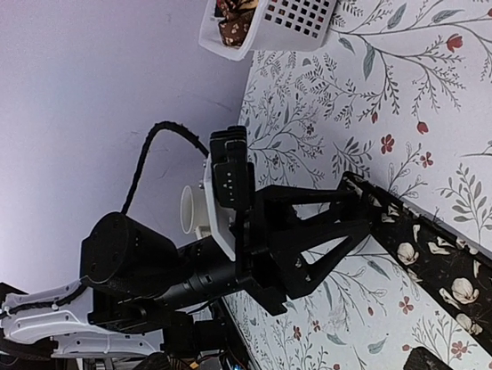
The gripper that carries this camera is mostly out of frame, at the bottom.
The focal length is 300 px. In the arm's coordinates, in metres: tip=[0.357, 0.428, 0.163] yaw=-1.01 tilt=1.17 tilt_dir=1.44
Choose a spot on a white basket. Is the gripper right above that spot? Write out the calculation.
White basket: pixel (284, 24)
Spot straight below the gripper: (478, 309)
Gap right in the picture ≈ -0.119 m
Gap up in the picture ≈ 0.281 m
Picture right, in the arm's axes = (cos(yaw), sin(yaw)) = (cos(-1.01), sin(-1.01)) = (0.532, -0.847)
Picture up, in the arm's axes = (-sin(yaw), cos(yaw)) = (0.847, 0.532)
Move = gap right * picture right + gap up * picture up = -0.119 * (0.532, -0.847) + 0.281 * (0.847, 0.532) = (0.175, 0.250) m
Goal = tip + move = (0.357, 0.428) + (0.175, 0.250) = (0.532, 0.678) m
Length of the move = sqrt(0.175^2 + 0.250^2) = 0.305 m
Lined up (within 0.02 m)? 0.305 >= 0.02, so no
